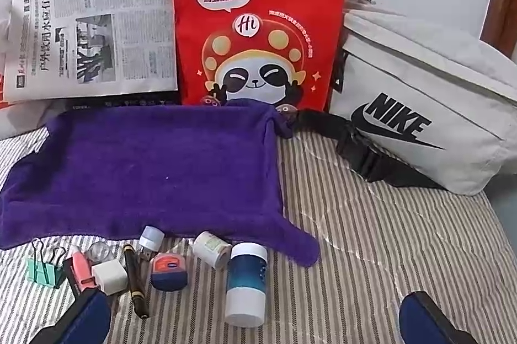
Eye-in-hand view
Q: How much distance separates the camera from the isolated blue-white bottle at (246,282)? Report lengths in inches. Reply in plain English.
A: In this image, the depth of the isolated blue-white bottle at (246,282) is roughly 11.6 in.
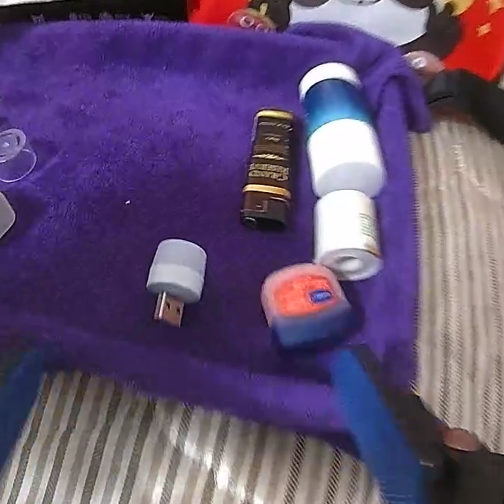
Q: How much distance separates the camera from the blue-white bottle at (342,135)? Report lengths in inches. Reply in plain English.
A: In this image, the depth of the blue-white bottle at (342,135) is roughly 7.7 in.
